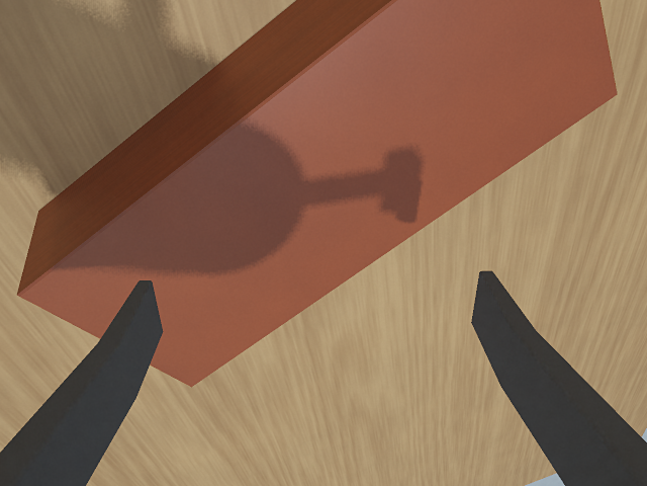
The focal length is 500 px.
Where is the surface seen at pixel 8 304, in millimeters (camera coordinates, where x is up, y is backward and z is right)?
(-30, -240, -152)

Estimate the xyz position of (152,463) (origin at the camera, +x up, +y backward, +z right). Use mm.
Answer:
(-157, -356, -123)

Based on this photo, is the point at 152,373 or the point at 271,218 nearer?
the point at 271,218

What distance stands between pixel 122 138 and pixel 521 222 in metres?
0.232

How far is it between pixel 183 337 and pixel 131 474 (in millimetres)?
209

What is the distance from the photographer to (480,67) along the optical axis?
0.561 ft

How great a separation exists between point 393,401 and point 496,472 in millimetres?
245

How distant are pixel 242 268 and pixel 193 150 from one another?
53mm

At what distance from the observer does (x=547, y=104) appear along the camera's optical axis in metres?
0.189

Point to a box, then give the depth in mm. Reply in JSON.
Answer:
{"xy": [310, 163], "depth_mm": 176}

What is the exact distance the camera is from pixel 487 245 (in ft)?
1.030

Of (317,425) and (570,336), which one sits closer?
(317,425)

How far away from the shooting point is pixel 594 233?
33.8 centimetres

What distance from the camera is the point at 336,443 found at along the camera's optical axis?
41.4cm

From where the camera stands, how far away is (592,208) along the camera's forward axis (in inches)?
12.62

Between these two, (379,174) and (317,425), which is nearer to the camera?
(379,174)

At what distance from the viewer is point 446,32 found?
0.524 feet

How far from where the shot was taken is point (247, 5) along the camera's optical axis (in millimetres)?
189
